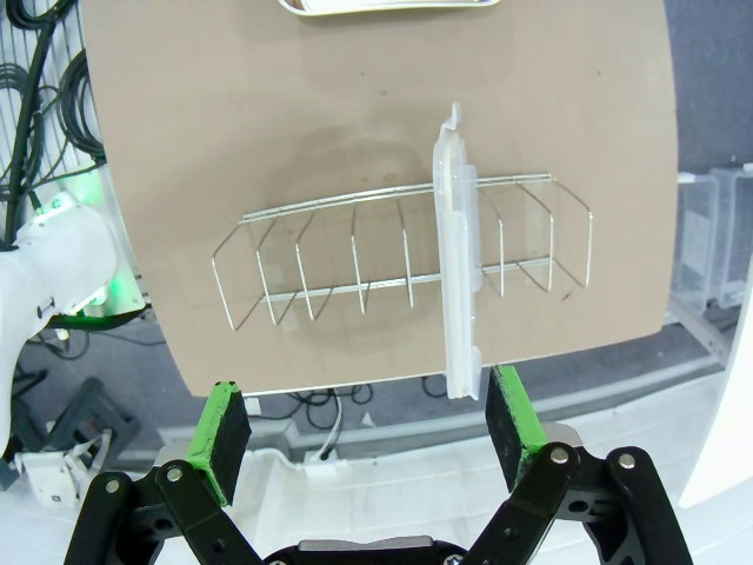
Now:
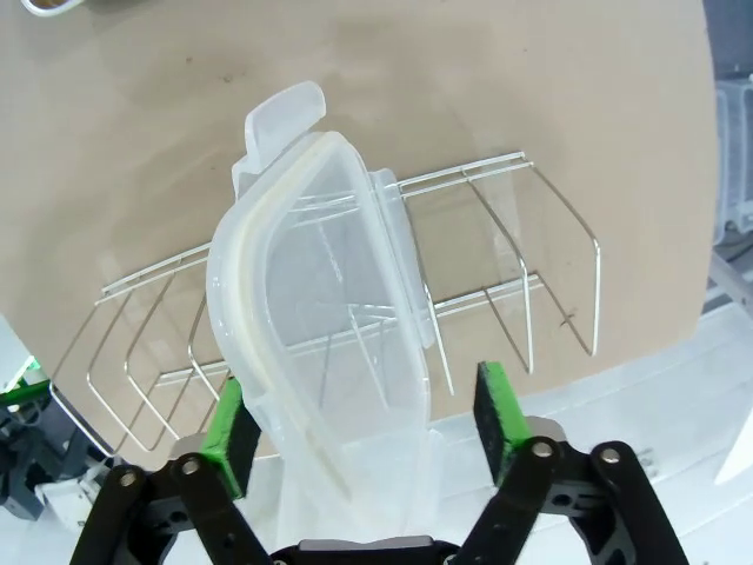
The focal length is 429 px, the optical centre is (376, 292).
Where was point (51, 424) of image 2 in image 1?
[38, 400]
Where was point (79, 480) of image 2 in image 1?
[64, 454]
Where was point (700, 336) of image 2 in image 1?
[676, 402]
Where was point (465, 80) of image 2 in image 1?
[522, 124]
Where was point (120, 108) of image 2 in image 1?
[305, 91]
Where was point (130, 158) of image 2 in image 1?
[302, 125]
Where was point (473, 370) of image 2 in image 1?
[499, 326]
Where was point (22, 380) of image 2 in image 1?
[81, 312]
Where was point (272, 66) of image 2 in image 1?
[414, 92]
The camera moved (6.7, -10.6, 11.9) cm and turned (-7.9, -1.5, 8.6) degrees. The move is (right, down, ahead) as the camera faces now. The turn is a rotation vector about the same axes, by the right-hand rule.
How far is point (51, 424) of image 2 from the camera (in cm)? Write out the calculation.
In image 1: (38, 400)
Lens distortion: too large to triangulate
Depth by eye: about 167.3 cm
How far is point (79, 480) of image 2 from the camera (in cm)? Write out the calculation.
In image 1: (64, 454)
Lens distortion: too large to triangulate
Depth by eye: about 120.7 cm
